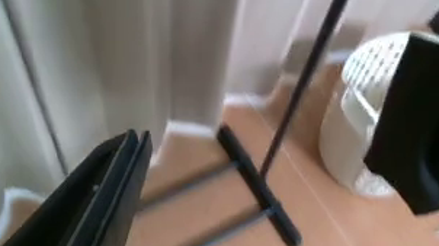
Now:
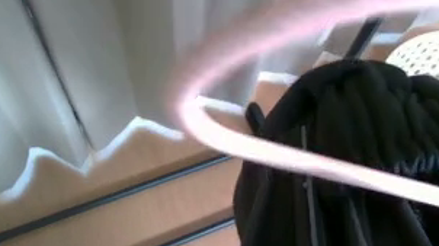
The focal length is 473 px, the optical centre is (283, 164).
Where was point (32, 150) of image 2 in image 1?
[8, 191]
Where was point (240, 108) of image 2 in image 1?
[210, 130]
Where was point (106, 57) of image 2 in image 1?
[82, 84]
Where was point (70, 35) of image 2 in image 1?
[48, 61]
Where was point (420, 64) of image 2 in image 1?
[375, 69]
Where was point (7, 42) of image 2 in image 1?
out of view
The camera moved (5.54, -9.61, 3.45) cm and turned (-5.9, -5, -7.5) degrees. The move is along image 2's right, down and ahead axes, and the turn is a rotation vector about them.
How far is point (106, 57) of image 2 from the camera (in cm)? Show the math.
Same point in image 1: (82, 84)
Lens distortion: small
With the camera's turn undone = (82, 84) rotated by (5.9, 5, 7.5) degrees = (140, 13)
Parallax in y = 13 - 57 = -44 px
Pixels from centre = 13 - 164 = -151 px
Depth = (focal length * move down - pixels from centre * move ahead) / parallax = (473 * (-9.61) - (-151) * 3.45) / (-44) = (-4545.53 - (-520.95)) / (-44) = -4024.58 / (-44) = 91.5 cm
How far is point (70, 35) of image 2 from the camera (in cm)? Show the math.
Same point in image 1: (48, 61)
Lens distortion: small
With the camera's turn undone = (48, 61) rotated by (5.9, 5, 7.5) degrees = (109, -14)
Parallax in y = -14 - 35 = -49 px
Pixels from centre = -14 - 164 = -178 px
Depth = (focal length * move down - pixels from centre * move ahead) / parallax = (473 * (-9.61) - (-178) * 3.45) / (-49) = (-4545.53 - (-614.1)) / (-49) = -3931.43 / (-49) = 80.2 cm
